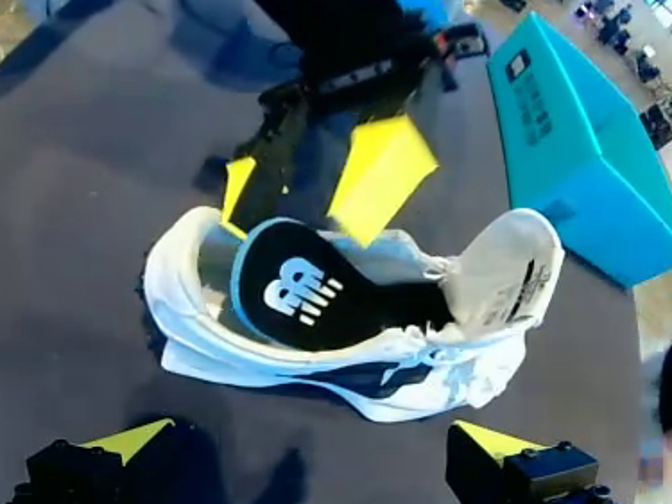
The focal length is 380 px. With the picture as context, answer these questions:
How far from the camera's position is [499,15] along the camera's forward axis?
3155 mm

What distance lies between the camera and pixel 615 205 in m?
0.353

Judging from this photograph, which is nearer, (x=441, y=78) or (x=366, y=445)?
(x=441, y=78)

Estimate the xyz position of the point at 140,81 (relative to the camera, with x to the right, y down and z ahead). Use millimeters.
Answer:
(-191, -176, 315)

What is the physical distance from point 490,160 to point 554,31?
328mm

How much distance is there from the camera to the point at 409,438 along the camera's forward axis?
0.875 feet

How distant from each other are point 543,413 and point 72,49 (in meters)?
0.649

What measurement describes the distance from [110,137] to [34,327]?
174 mm

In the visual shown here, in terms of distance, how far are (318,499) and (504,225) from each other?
21.5 cm

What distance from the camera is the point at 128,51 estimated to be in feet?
1.073

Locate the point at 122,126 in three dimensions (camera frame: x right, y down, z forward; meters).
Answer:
(-0.188, -0.118, 0.288)

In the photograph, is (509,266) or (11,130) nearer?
(509,266)

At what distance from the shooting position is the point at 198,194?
0.941ft

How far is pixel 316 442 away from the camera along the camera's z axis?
0.242 meters

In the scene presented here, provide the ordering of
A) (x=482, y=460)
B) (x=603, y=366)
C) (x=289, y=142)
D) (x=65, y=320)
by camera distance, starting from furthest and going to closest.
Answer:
1. (x=603, y=366)
2. (x=65, y=320)
3. (x=289, y=142)
4. (x=482, y=460)

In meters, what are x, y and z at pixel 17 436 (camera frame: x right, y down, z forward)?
(-0.215, 0.118, 0.162)

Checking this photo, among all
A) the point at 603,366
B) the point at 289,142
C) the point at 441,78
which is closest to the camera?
the point at 441,78

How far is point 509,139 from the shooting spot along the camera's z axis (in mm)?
469

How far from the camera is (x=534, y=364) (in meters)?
0.346

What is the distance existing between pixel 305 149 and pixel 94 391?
10.64 inches

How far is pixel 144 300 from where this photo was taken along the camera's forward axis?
0.239m

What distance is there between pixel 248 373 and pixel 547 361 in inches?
12.60

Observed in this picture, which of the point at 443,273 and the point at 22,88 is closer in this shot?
the point at 443,273
